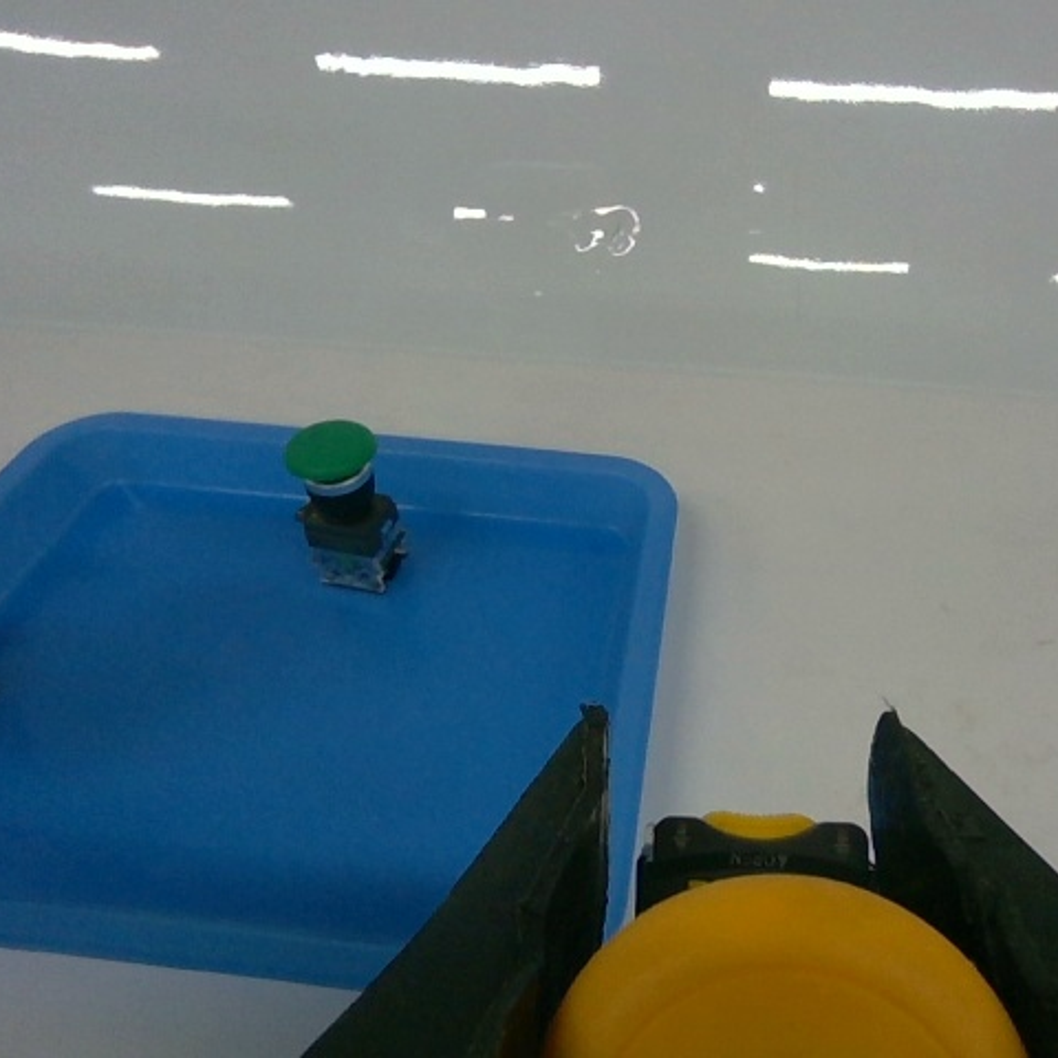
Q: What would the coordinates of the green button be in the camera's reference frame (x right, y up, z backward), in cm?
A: (-14.2, 3.9, -37.5)
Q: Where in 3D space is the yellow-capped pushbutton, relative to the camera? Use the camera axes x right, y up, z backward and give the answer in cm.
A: (0.7, -3.1, -6.5)
